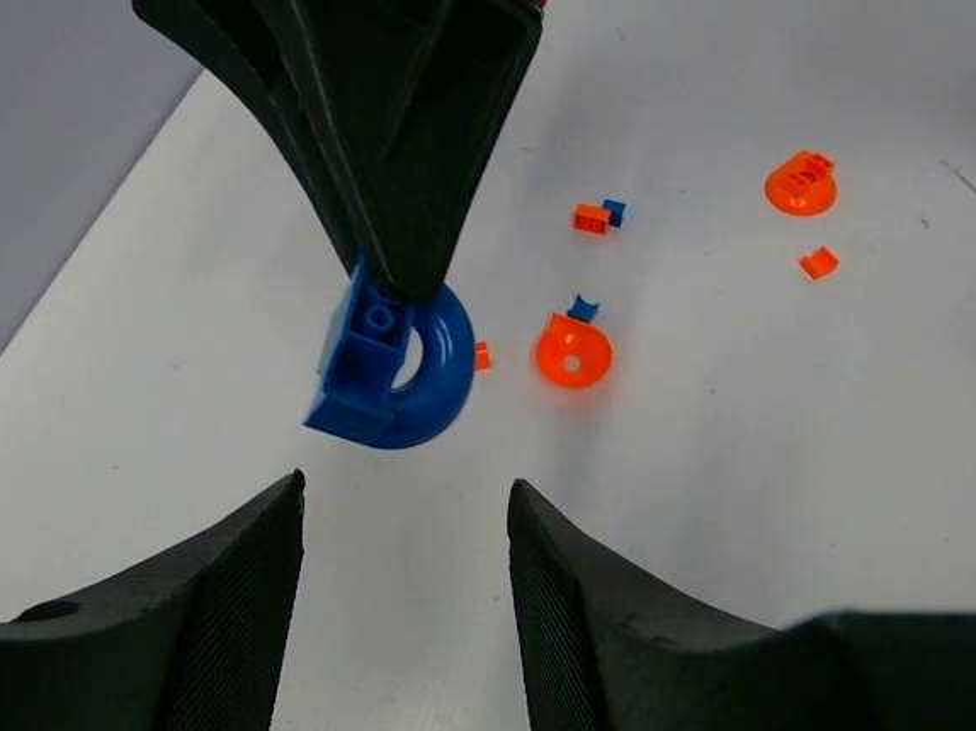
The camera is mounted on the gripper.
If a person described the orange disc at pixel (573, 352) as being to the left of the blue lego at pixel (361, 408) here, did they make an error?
Yes.
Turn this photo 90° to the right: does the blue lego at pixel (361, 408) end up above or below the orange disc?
Above.
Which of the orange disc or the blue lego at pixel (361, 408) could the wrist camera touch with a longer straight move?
The orange disc.
